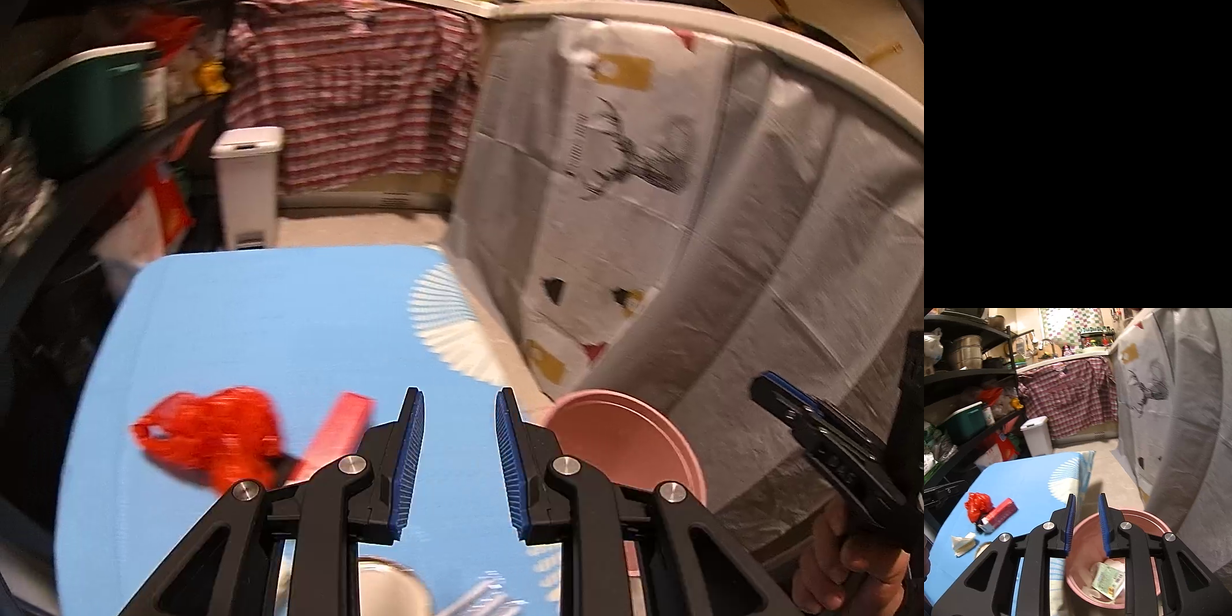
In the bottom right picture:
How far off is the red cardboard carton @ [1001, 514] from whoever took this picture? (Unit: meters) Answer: It's roughly 0.325 m from the lens.
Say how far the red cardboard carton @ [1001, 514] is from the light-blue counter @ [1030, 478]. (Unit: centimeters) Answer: About 18.5 cm, straight-line.
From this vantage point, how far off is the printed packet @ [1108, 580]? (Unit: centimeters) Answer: The depth is 31.7 cm.
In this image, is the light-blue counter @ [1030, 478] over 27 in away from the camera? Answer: Nope.
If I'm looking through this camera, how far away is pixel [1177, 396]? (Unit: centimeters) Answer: The depth is 22.3 cm.
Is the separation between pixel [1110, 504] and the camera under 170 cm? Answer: Yep.
